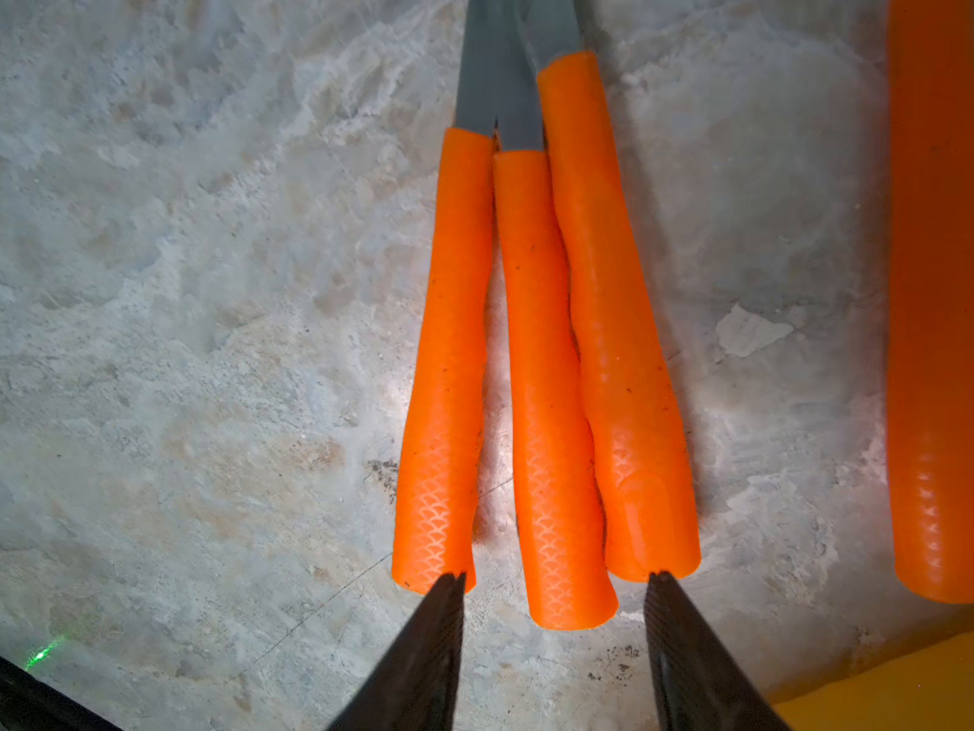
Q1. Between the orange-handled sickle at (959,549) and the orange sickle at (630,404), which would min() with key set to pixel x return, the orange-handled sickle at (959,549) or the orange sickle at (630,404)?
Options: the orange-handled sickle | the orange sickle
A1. the orange sickle

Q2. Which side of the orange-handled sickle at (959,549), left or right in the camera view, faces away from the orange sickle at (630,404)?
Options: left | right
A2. right

